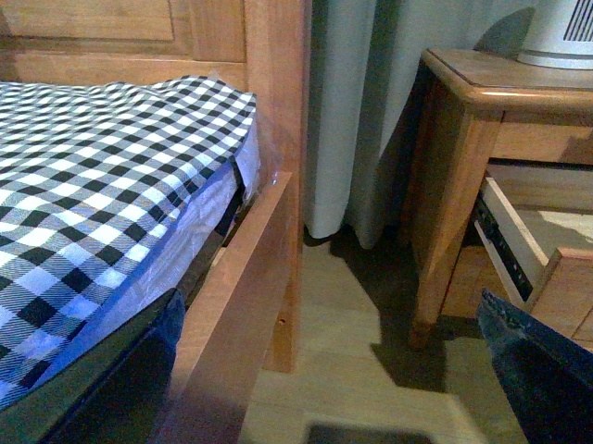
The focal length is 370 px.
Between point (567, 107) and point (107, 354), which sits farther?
point (567, 107)

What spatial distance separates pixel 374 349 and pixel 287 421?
0.215m

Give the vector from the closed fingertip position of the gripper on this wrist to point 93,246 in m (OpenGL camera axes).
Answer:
(-0.105, 0.012, -0.073)

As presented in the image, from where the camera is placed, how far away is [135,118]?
0.983 feet

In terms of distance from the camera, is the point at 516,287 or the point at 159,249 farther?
the point at 516,287

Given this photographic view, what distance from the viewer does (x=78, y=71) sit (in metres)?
0.455

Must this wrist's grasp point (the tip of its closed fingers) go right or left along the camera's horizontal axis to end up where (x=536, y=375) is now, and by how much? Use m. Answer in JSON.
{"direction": "right", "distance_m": 0.043}

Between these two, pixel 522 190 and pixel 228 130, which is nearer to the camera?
pixel 228 130

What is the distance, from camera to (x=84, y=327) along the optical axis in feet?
0.523

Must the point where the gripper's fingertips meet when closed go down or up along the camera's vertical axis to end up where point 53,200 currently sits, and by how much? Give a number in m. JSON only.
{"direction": "up", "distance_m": 0.035}

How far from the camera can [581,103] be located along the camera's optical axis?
0.425 metres

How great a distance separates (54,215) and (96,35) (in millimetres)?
351

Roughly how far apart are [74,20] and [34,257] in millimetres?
397

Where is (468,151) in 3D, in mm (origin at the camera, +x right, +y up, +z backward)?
(226, 100, -483)

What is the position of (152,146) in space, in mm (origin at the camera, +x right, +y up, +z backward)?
(-102, 58, -262)

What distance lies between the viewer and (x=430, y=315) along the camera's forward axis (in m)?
0.655

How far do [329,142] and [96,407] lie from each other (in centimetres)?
79.1

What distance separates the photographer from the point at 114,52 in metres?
0.435

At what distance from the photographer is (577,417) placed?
2.76 inches

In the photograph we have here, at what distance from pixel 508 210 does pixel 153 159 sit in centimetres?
37.4

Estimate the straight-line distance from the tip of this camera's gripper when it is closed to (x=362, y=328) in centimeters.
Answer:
68.6

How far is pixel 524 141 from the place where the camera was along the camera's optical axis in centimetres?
46.6

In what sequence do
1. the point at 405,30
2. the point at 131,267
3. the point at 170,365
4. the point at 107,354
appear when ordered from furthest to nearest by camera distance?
1. the point at 405,30
2. the point at 131,267
3. the point at 170,365
4. the point at 107,354

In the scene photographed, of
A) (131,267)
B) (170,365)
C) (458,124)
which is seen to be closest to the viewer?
(170,365)

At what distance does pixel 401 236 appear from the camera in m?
0.973

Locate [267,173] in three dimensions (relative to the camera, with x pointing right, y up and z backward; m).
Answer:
(-0.033, 0.062, -0.423)

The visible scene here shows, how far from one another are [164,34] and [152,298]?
1.105ft
